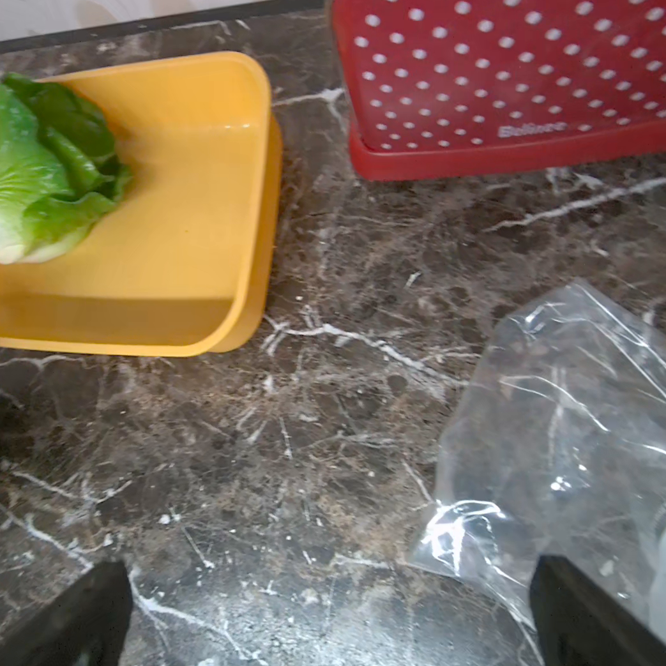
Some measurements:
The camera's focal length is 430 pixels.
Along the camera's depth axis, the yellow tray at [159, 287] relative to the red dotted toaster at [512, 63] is farther.
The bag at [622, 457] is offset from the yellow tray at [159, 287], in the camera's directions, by 37.6 centimetres right, 12.6 centimetres down and 12.5 centimetres back.
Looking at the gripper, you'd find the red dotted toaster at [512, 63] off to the right in this shot.
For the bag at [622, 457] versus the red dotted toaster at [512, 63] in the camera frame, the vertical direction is down.
